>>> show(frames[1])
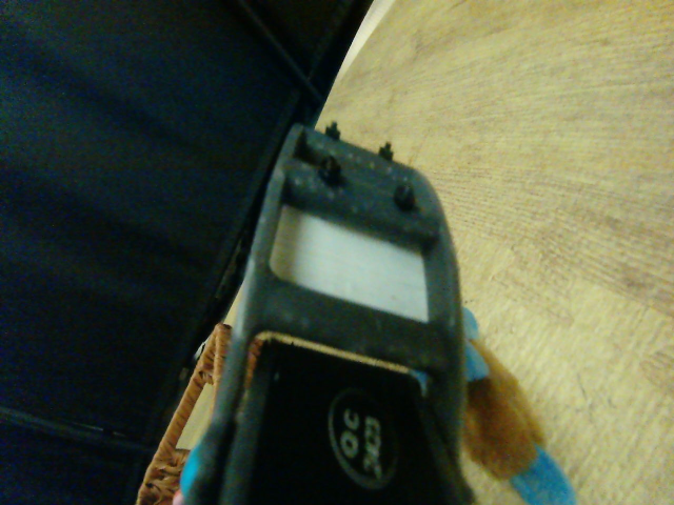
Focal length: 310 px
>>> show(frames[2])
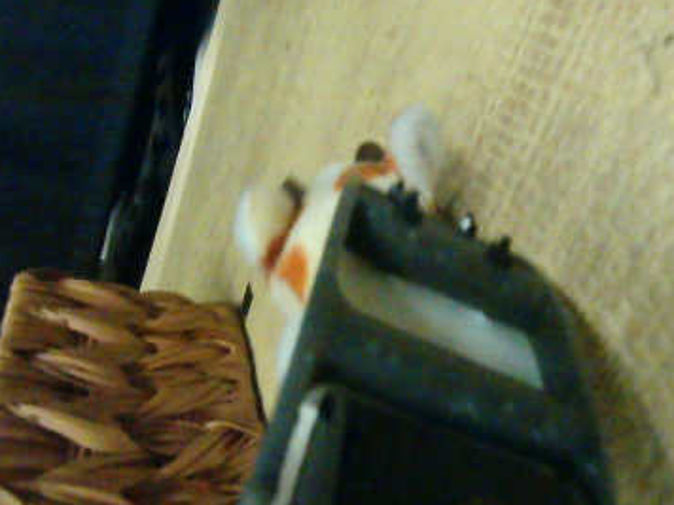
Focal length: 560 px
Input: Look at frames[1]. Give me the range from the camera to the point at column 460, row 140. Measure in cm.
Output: 21.1 centimetres
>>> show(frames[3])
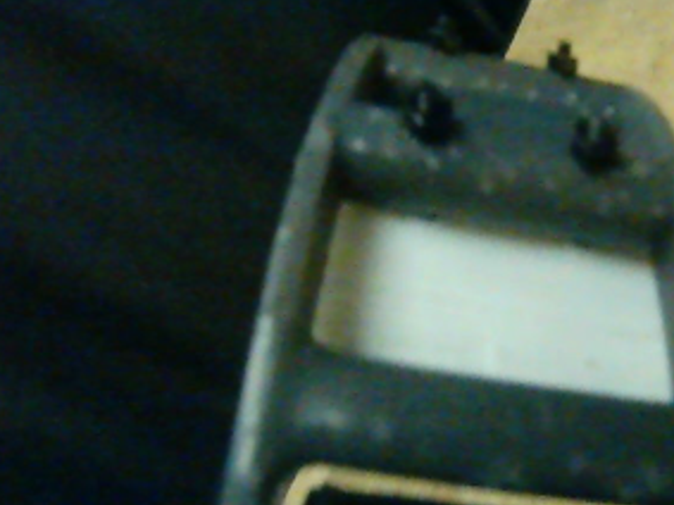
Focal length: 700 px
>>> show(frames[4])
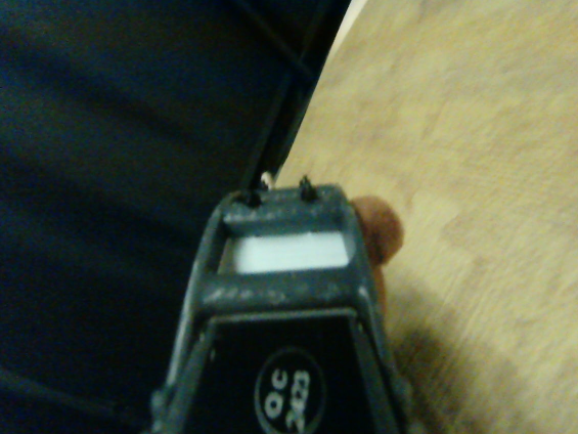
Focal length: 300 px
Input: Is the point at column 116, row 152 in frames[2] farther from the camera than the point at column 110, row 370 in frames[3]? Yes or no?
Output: No
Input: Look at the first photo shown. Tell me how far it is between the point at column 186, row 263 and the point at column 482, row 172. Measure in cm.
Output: 51.5 centimetres
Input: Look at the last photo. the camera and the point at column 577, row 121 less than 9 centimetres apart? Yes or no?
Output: No
